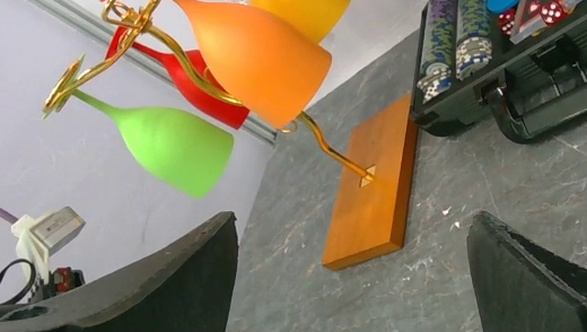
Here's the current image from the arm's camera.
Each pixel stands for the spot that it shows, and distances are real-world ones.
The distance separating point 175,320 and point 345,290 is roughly 46.6 centimeters.
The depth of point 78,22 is 94.3 centimeters.
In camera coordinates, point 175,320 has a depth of 10.1 centimeters.
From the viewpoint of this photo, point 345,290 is 54.7 centimeters away.
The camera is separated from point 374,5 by 75.8 centimeters.
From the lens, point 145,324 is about 8.8 centimeters away.
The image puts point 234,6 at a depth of 40.3 centimeters.
